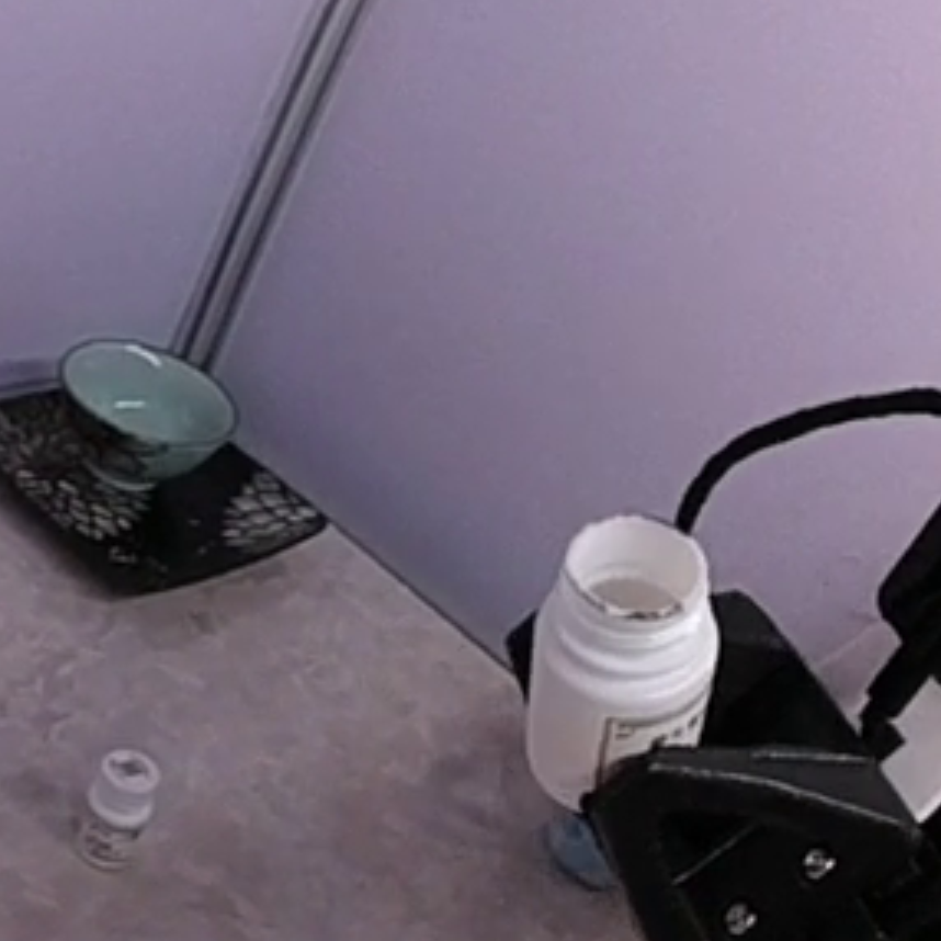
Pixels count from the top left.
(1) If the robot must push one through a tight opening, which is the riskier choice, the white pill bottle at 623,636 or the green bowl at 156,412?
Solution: The green bowl
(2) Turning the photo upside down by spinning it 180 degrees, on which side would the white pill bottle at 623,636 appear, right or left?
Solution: Left
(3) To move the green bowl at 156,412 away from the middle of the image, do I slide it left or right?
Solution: Left
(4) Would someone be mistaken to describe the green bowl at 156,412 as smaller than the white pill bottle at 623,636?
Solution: Yes
